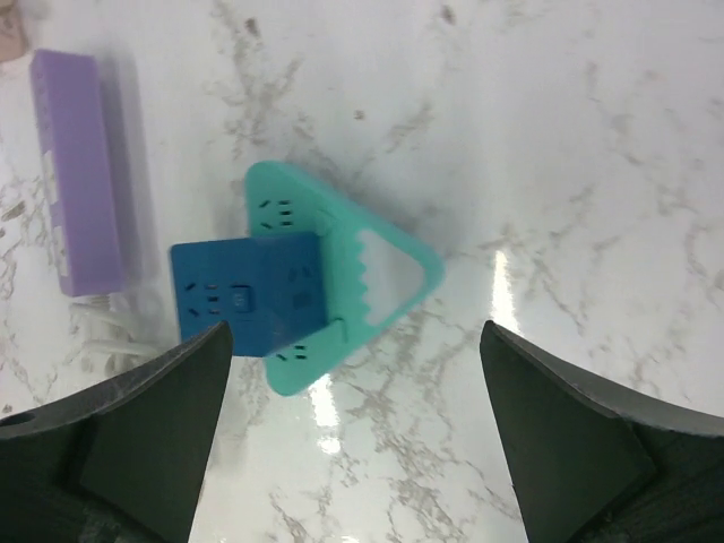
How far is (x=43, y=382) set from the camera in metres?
0.362

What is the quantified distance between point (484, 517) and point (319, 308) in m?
0.190

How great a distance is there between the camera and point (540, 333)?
0.925 ft

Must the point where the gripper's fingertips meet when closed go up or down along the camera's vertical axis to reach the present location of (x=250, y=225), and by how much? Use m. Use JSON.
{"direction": "up", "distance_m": 0.050}

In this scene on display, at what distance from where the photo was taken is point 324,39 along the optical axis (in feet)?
0.940

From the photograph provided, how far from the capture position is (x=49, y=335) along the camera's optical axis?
0.355 metres

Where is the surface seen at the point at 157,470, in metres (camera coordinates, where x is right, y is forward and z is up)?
(-0.044, 0.096, -0.043)

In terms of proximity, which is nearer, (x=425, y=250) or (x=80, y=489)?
(x=80, y=489)

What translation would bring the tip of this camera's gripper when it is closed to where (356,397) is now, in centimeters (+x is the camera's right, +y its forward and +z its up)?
(0.0, 16.2, -6.7)

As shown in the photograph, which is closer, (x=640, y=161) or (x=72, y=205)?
(x=640, y=161)

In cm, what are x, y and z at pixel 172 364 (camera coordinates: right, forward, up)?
(-4.5, 10.6, -2.2)

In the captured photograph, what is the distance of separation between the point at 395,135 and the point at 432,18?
0.074 m

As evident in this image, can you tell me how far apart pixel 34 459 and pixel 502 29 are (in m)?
0.299

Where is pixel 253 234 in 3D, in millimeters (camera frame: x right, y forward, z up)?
(-67, 279, 24)

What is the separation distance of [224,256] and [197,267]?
0.019m

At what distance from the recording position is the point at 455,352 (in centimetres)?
29.4

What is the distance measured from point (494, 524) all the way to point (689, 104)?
291 millimetres

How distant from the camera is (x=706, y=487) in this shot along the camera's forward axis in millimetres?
54

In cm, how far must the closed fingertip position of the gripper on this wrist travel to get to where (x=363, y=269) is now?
10.7

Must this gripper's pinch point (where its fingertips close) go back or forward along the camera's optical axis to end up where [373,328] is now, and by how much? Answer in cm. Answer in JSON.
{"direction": "forward", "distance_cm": 10.8}

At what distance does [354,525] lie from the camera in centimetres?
32.3

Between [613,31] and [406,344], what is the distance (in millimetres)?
226

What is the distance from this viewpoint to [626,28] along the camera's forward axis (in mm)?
253

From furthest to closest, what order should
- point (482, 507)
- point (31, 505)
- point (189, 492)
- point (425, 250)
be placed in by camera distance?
point (482, 507) > point (425, 250) > point (189, 492) > point (31, 505)

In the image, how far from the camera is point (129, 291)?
1.102 feet

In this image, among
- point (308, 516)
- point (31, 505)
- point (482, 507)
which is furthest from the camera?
point (308, 516)

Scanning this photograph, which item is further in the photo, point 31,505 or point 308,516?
point 308,516
